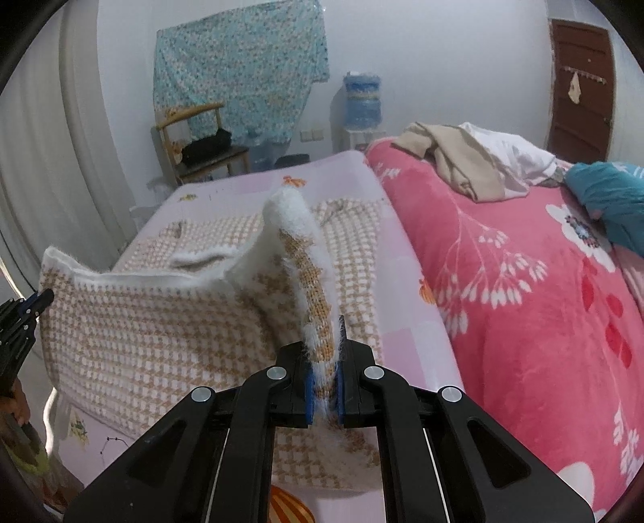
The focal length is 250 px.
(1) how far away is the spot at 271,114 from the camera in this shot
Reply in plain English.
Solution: Somewhere near 147.0 centimetres.
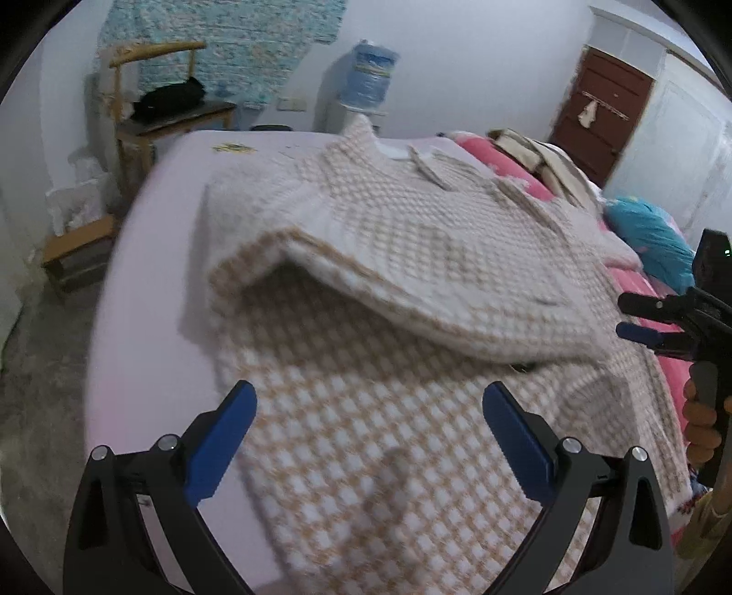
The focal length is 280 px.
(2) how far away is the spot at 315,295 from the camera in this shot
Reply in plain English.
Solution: Somewhere near 17.8 centimetres.
